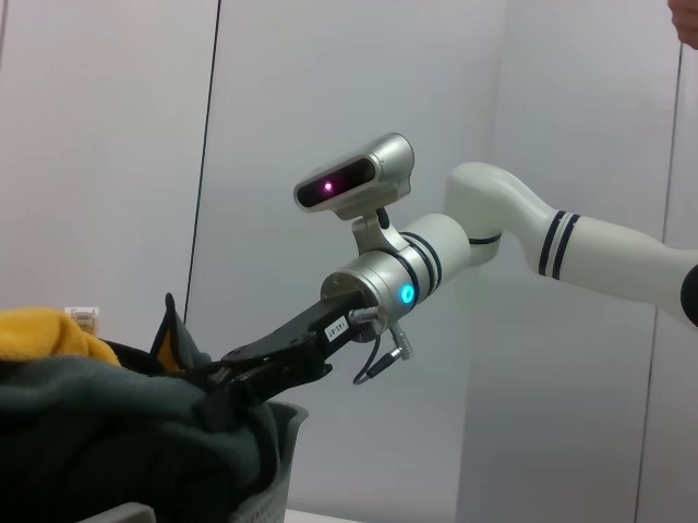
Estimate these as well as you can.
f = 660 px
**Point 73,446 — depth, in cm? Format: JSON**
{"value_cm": 33.9}

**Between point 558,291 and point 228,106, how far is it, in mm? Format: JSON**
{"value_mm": 780}

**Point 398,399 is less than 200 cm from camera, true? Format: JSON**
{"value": true}

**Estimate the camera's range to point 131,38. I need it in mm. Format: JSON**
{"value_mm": 727}

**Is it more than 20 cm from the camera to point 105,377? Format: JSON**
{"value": true}

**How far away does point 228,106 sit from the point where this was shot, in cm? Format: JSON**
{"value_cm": 93.1}

